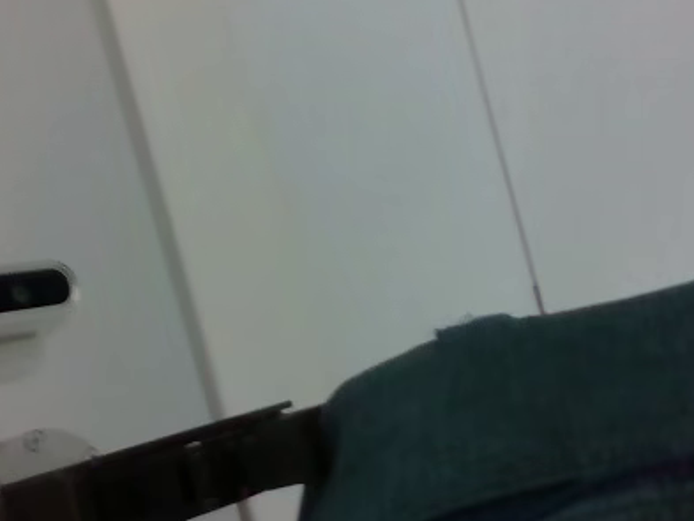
How far is the surface at 55,172 from me, looking through this camera in cm? Leave out the unit. Answer: 129
How far is the surface at 281,219 from me, looking through this camera in cm? Leave out the unit. Answer: 104
How far is the surface at 528,200 from me, looking through this camera in cm? Leave out the unit. Answer: 72
How far is the surface at 87,53 from me, looking through this camera in cm? Leave out the unit. Answer: 131
How far is the surface at 55,23 from me, looking through this camera in cm? Leave out the unit. Answer: 130
How far is the surface at 546,23 from me, looking through this camera in cm? Leave out the unit. Answer: 66
Give me the direct distance from the surface at 55,23 to the surface at 55,172. Use cm. Leave out the unit. Answer: 18
Tell me the distance between the surface at 87,53 and the surface at 281,219. Use cm. Leave out the unit. Answer: 42
